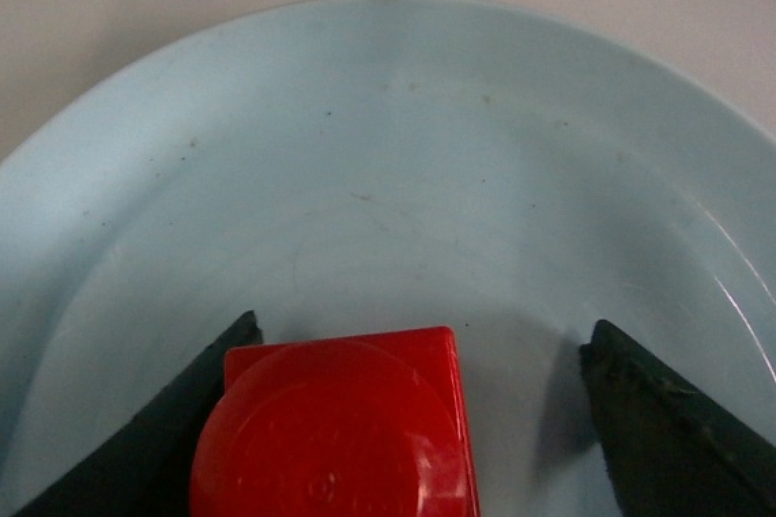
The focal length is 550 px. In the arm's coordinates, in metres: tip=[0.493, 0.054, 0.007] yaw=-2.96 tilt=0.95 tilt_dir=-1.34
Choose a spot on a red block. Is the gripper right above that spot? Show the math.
Red block: at (335, 437)
Going straight down, the gripper lands at: (422, 336)
Gap right in the image ≈ -0.011 m
Gap up in the image ≈ -0.019 m
Image right, in the arm's axes = (cos(yaw), sin(yaw)) = (cos(-2.96), sin(-2.96)) = (-0.984, -0.181)
Image up, in the arm's axes = (-sin(yaw), cos(yaw)) = (0.181, -0.984)
Move = gap right · image right + gap up · image up = -0.011 · (-0.984, -0.181) + (-0.019) · (0.181, -0.984) = (0.007, 0.021) m
Goal = tip + move = (0.493, 0.054) + (0.007, 0.021) = (0.500, 0.075) m
Length of the move = √(0.007² + 0.021²) = 0.022 m
Lined up (within 0.02 m)? 0.022 ≥ 0.02, so no
